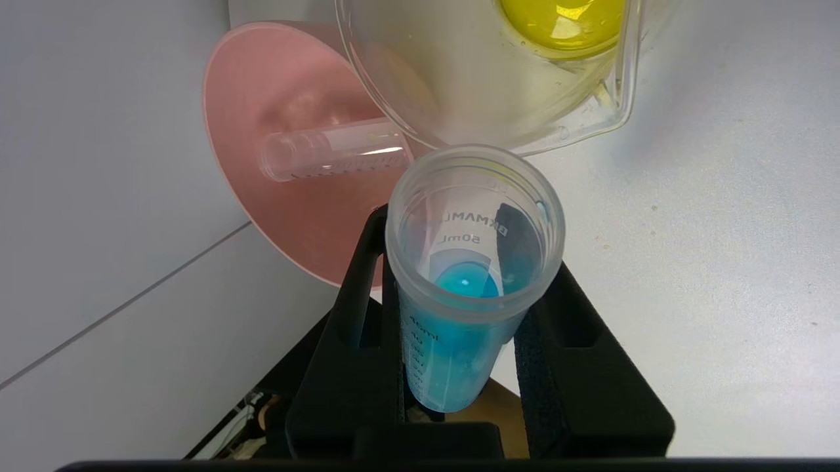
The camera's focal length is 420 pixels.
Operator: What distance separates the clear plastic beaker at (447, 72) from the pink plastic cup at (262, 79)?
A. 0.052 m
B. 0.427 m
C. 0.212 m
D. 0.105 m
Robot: D
